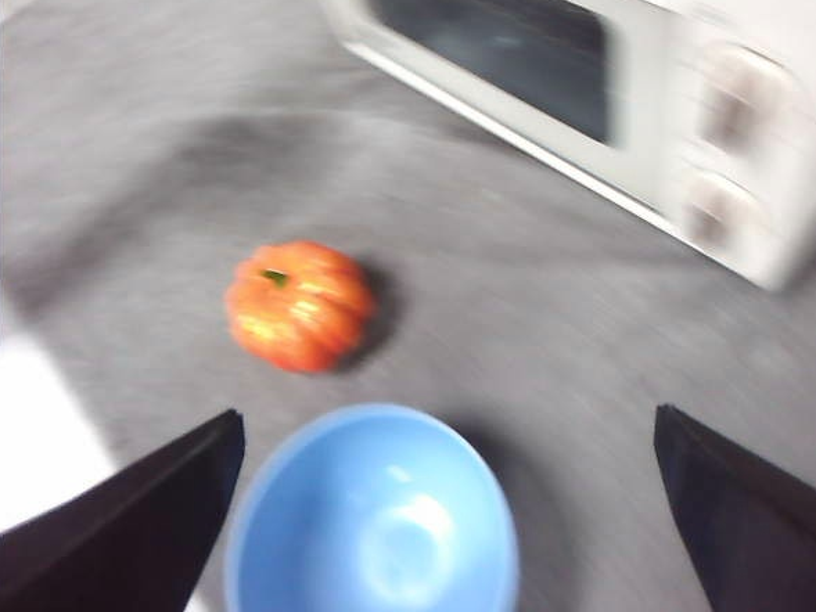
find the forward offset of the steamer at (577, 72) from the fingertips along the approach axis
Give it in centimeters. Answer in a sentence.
Counting only the direction the gripper points, the steamer at (577, 72) is ahead of the jaw tips by 24 centimeters.

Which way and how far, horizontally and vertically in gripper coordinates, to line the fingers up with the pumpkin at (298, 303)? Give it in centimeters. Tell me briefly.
It's 9 centimeters left and 8 centimeters down.

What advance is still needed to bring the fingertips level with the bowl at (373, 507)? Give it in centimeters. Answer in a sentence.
The gripper's remaining advance to be level with the bowl at (373, 507) is 18 centimeters.

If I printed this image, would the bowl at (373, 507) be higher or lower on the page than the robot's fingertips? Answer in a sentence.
In the image, the bowl at (373, 507) appears lower than the robot's fingertips.

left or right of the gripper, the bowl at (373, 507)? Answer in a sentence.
Aligning the TCP with the bowl at (373, 507) requires a shift to the left.

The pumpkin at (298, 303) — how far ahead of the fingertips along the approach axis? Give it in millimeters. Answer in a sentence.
The fingertips would draw even with the pumpkin at (298, 303) after a forward move of 235 millimeters.

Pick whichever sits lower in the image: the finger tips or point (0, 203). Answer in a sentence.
The finger tips are lower in the image.

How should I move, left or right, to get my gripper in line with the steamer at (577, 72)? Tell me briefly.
The steamer at (577, 72) lies to the gripper's right.

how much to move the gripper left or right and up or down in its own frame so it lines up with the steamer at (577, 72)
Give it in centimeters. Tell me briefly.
Shift 7 centimeters right and 5 centimeters up.

